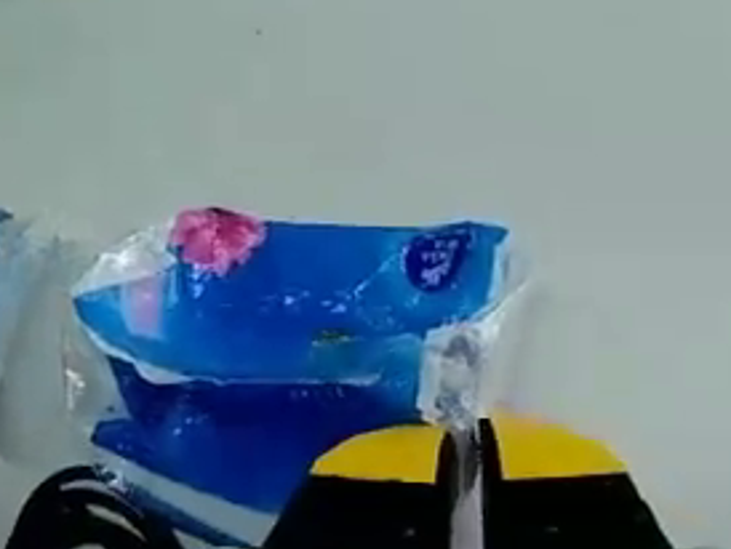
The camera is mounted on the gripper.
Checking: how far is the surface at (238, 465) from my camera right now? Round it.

Depth: 15 centimetres.

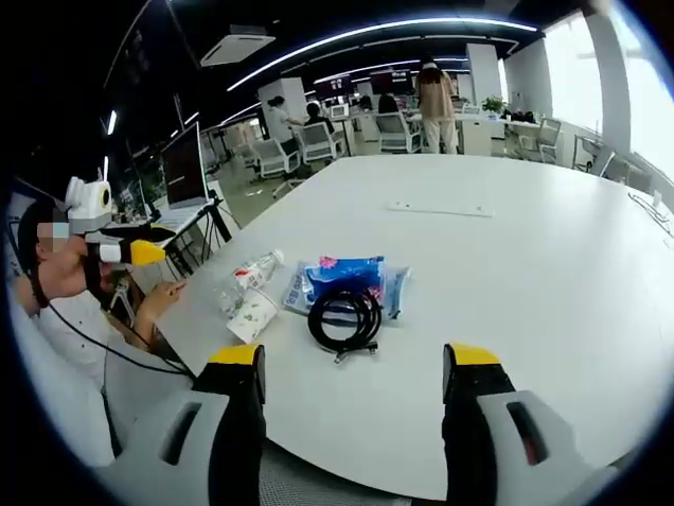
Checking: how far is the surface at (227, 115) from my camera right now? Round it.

Depth: 468 centimetres.

